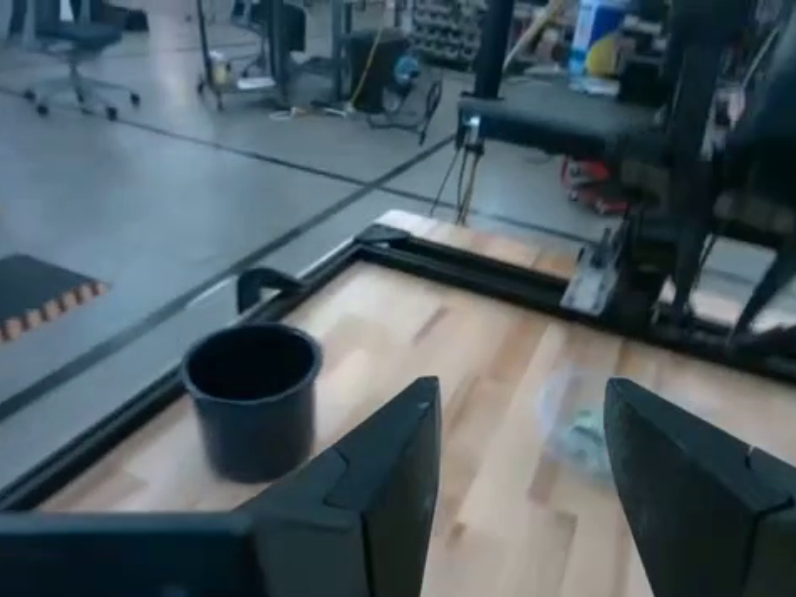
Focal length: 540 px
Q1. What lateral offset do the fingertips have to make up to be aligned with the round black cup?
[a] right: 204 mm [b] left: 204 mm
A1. b

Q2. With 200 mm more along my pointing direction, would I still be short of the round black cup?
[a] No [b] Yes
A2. b

